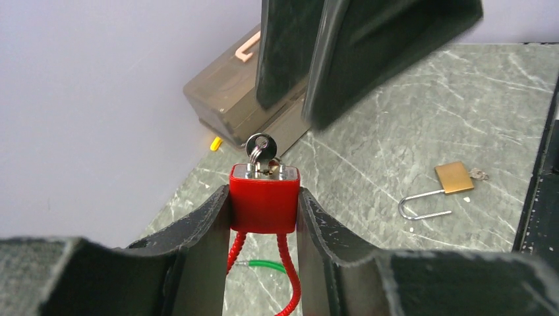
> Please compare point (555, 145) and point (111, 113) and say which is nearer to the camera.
Point (555, 145).
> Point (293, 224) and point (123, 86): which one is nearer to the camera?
Point (293, 224).
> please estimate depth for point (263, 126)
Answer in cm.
About 62.9 centimetres.
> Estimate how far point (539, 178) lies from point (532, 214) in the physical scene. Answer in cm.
About 7.1 centimetres.
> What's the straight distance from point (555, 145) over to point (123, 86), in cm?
About 82.7 centimetres.
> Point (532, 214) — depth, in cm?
About 43.0 centimetres.
